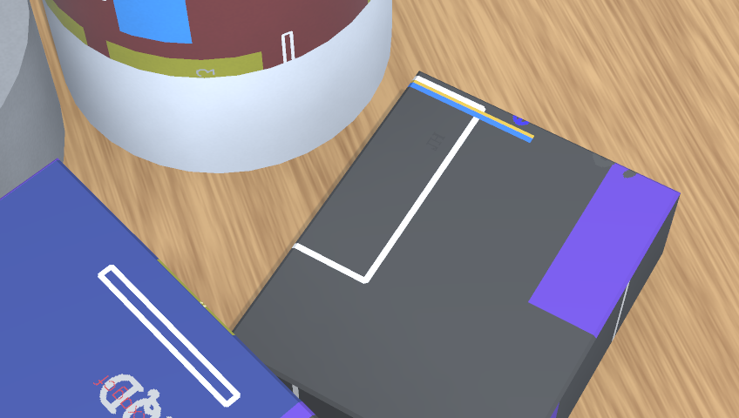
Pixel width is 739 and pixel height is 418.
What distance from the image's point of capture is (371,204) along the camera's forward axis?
0.356 meters

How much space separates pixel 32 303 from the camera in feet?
1.015

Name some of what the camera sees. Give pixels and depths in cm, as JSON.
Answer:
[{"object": "box", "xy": [459, 269], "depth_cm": 34.7}]

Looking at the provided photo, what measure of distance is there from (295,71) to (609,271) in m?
0.087

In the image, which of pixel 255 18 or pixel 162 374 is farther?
pixel 255 18

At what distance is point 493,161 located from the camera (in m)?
0.362

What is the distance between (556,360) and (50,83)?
14.2cm

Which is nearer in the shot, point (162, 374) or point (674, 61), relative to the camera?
point (162, 374)

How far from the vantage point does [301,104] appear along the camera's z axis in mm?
380

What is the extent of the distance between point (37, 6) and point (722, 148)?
185mm

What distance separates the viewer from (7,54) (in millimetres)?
355

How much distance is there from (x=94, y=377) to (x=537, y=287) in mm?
101

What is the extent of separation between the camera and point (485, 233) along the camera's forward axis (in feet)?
1.155

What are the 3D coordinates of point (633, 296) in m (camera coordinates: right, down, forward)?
(0.062, 0.020, 0.368)

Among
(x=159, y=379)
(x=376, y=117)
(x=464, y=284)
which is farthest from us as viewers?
(x=376, y=117)

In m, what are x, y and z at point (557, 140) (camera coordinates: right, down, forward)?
(0.044, -0.016, 0.365)

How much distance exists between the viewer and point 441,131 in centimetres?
36.7

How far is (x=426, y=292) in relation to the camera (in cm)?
34.4
